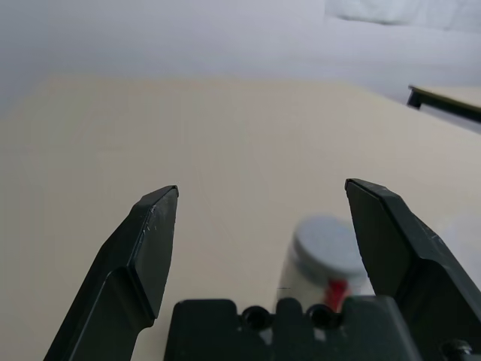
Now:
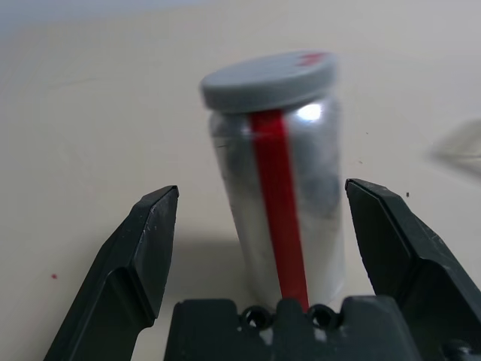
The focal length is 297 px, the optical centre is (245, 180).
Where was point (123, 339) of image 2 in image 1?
on the gripper
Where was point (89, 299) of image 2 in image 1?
on the gripper
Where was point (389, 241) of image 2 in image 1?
on the gripper
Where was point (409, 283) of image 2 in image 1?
on the gripper
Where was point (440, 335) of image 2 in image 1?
on the gripper
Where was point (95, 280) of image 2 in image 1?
on the gripper
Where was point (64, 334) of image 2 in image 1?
on the gripper
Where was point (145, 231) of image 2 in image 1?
on the gripper
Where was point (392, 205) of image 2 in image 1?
on the gripper
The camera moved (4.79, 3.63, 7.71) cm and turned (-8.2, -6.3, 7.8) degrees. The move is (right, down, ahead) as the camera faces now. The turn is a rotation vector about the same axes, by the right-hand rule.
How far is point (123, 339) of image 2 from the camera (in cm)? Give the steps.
In image 1: it moves with the camera, so can't triangulate
Estimated depth: about 7.8 cm
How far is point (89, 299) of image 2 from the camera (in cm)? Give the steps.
In image 1: it moves with the camera, so can't triangulate
Estimated depth: about 6.8 cm
